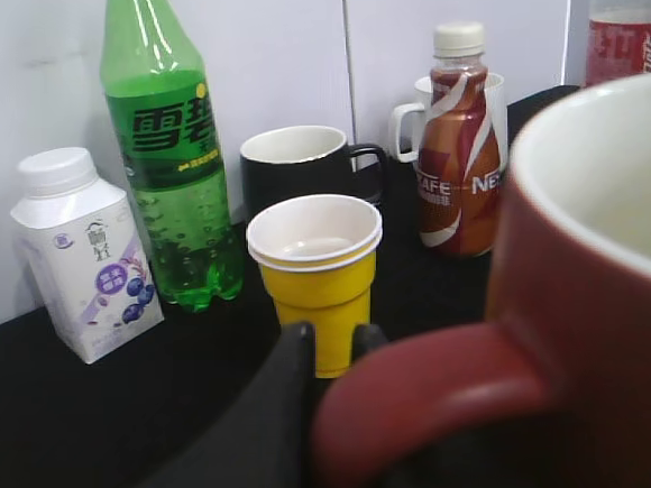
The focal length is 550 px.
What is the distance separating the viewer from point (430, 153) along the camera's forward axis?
37.8 cm

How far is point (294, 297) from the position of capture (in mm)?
281

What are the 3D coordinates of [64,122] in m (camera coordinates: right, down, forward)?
(-0.176, -0.082, 0.370)

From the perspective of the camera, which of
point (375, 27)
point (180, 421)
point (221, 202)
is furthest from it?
point (375, 27)

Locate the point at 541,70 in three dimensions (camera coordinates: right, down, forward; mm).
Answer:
(294, -237, 750)

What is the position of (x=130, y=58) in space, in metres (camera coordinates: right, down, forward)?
(-0.108, -0.103, 0.302)

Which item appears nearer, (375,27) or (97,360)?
(97,360)

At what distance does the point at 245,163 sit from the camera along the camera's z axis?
39.5 cm

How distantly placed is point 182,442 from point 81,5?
28.0cm

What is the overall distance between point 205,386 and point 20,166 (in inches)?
6.35

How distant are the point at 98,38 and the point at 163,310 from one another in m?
0.189

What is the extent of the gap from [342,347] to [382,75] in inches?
13.61

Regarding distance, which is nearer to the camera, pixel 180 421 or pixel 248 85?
pixel 180 421

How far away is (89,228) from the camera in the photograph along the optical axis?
1.028 feet

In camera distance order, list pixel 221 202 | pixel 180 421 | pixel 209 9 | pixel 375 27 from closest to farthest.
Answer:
pixel 180 421 < pixel 221 202 < pixel 209 9 < pixel 375 27

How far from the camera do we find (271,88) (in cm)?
47.6

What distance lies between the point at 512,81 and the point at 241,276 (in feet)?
1.625

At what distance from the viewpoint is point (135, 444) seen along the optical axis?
279mm

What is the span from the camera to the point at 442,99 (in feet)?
1.193

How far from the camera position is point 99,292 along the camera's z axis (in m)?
0.327

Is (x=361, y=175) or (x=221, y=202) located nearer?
(x=221, y=202)

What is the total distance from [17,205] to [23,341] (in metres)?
0.096

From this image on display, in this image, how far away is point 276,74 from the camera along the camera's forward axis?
475mm
